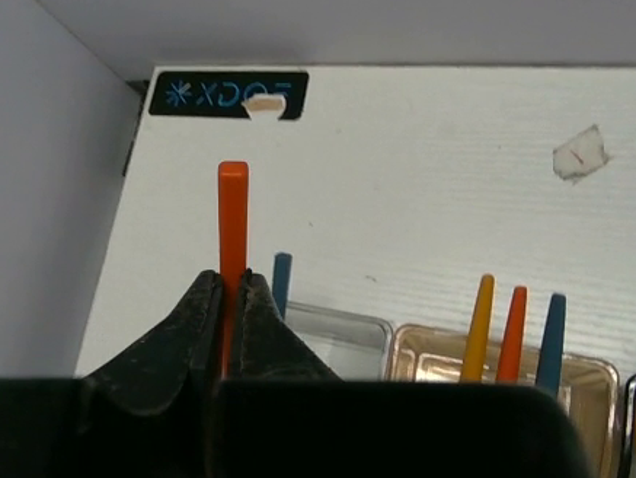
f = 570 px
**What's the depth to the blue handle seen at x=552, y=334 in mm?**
Estimated at 217 millimeters.

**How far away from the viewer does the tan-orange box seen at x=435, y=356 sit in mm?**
239 millimeters, roughly.

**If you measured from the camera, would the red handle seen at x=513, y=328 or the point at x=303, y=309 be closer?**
That's the red handle seen at x=513, y=328.

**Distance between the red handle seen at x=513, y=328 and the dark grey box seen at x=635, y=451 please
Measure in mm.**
Approximately 59 millimeters.

